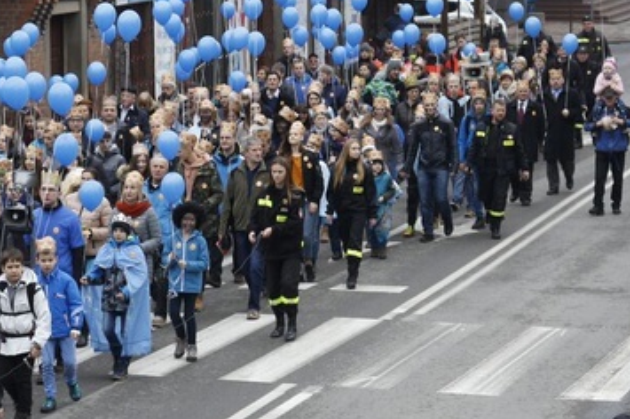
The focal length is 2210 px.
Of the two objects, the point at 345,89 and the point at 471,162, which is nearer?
the point at 471,162

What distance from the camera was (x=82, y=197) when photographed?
61.5ft

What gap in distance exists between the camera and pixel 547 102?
28.8m

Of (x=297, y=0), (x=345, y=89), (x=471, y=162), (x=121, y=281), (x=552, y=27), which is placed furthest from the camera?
(x=552, y=27)

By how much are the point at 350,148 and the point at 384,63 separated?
35.4 feet

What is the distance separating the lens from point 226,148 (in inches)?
870

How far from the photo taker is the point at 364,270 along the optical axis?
23.3m

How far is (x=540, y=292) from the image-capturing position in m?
22.1

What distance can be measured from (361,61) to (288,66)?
4.69 metres

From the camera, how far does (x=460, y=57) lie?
3500cm

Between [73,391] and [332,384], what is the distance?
2105 mm

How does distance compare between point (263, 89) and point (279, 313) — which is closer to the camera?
point (279, 313)

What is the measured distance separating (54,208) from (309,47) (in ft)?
70.7

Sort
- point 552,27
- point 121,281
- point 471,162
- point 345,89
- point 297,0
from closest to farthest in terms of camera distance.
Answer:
point 121,281, point 471,162, point 345,89, point 297,0, point 552,27

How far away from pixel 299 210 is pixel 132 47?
46.2 feet

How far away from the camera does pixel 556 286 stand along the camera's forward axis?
2239 cm

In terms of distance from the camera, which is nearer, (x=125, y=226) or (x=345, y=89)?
(x=125, y=226)

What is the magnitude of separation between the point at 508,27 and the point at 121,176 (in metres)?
33.9

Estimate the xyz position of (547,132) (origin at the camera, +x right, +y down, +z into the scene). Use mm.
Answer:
(3025, -1005, 28821)

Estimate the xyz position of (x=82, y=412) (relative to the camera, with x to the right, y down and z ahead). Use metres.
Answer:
(-1.77, 1.55, 16.86)

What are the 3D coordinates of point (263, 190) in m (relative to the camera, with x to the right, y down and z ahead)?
(-0.46, -0.17, 19.79)

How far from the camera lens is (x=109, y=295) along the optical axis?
17.8 meters

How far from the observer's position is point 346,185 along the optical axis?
22.6 m
